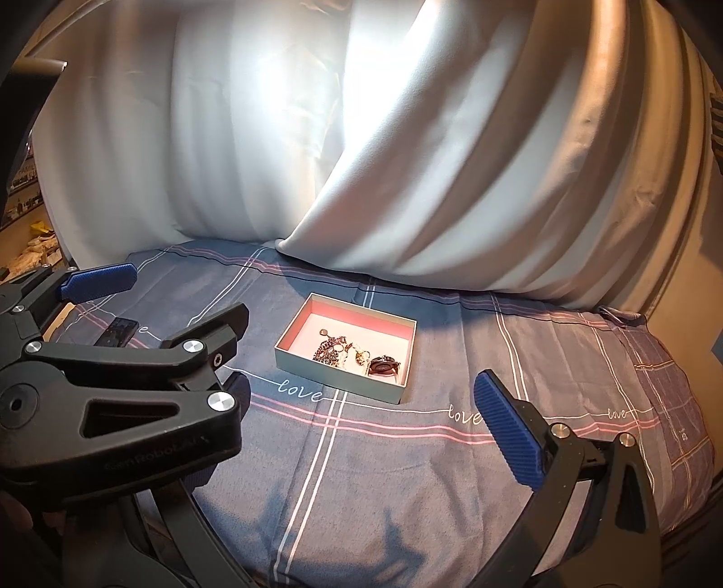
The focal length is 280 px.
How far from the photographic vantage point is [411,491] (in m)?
0.263

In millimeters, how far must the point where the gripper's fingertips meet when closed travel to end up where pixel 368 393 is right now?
282

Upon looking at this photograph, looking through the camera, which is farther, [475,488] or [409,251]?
[409,251]

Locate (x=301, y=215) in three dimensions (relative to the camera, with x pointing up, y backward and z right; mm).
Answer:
(175, -610, -136)

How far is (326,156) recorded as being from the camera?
0.512 meters

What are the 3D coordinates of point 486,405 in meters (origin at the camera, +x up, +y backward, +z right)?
(-0.048, -0.104, 0.054)

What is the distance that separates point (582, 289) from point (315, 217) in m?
0.709

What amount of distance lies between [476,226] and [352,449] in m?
0.414

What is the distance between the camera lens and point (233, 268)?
0.623m

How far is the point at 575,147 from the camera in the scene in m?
0.314

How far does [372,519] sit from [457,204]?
18.53 inches

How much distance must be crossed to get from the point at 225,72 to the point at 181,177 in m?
0.284

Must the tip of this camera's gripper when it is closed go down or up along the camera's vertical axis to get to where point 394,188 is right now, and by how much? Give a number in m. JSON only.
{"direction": "up", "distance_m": 0.193}

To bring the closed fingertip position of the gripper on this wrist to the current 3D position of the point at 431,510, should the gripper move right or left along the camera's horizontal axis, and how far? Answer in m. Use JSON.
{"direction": "right", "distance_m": 0.080}

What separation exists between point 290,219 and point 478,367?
0.511 meters

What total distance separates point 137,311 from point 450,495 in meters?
0.653

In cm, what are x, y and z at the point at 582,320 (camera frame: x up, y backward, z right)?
(-7.8, -57.8, 60.5)

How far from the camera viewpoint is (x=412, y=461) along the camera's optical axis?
0.989 ft

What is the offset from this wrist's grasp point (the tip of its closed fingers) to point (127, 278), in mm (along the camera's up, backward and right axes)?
(46, -5, -154)

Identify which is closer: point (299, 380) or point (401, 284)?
point (299, 380)

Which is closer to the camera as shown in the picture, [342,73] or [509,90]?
[509,90]

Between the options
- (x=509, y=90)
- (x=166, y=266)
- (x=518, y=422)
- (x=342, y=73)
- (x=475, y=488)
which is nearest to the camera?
(x=518, y=422)

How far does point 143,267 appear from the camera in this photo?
0.576 metres

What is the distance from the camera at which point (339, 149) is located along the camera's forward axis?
1.578 feet

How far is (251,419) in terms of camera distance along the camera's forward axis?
32.6cm

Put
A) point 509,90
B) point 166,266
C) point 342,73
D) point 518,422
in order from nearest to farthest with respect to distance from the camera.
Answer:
point 518,422 → point 509,90 → point 342,73 → point 166,266

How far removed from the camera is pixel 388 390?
1.227 feet
